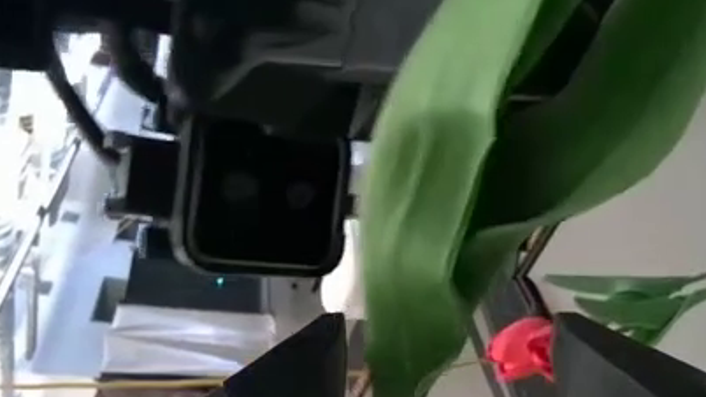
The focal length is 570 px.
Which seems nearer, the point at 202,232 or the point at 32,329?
the point at 202,232

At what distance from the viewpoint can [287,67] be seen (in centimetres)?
11.6

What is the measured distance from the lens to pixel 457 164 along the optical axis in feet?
0.275

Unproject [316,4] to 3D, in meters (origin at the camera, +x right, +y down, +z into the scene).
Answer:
(-0.006, -0.036, 0.108)

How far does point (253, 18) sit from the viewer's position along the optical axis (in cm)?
11.2

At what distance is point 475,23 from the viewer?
3.05 inches

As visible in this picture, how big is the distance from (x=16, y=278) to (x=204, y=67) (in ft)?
17.991

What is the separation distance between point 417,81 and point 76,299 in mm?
5470

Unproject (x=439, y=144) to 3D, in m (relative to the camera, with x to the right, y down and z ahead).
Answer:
(0.013, -0.008, 0.084)

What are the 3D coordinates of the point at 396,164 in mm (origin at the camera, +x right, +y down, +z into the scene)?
(7, -5, 89)

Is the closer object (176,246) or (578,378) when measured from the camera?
(578,378)

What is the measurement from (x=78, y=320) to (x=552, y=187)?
17.799 feet

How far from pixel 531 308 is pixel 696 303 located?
0.450 metres

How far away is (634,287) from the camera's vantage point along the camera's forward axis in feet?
1.133

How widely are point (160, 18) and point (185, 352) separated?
503.3 cm

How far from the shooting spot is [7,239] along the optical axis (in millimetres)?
4944

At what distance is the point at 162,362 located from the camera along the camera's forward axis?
4.718 metres

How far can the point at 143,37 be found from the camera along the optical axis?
0.135 m

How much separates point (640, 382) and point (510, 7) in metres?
0.052

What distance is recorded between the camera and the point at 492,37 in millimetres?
76

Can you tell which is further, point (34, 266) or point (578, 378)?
point (34, 266)

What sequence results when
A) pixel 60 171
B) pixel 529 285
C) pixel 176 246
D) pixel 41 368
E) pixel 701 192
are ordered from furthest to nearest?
1. pixel 60 171
2. pixel 41 368
3. pixel 529 285
4. pixel 701 192
5. pixel 176 246

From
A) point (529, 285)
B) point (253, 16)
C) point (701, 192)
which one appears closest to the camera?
point (253, 16)
